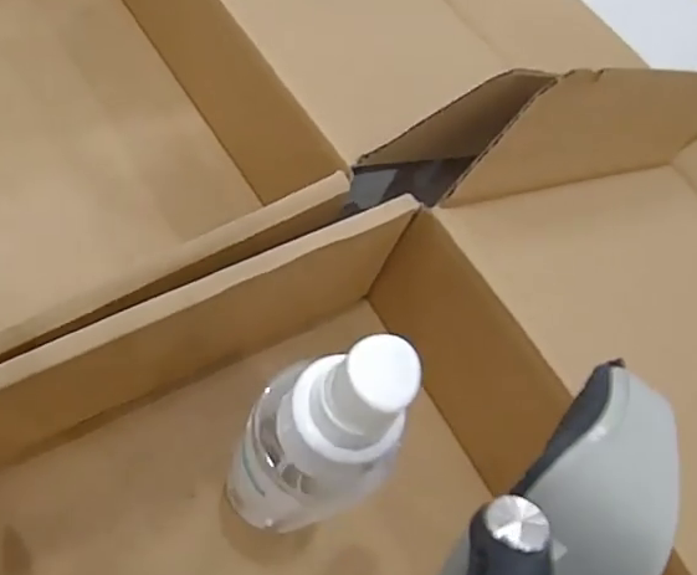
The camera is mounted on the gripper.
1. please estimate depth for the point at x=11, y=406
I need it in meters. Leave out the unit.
0.179
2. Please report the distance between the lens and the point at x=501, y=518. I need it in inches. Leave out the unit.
3.4
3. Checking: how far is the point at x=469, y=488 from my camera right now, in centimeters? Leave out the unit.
25.5
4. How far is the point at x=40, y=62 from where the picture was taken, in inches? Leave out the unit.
11.9
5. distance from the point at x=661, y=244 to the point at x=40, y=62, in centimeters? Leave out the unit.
32.3
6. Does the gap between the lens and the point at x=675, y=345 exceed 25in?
No.
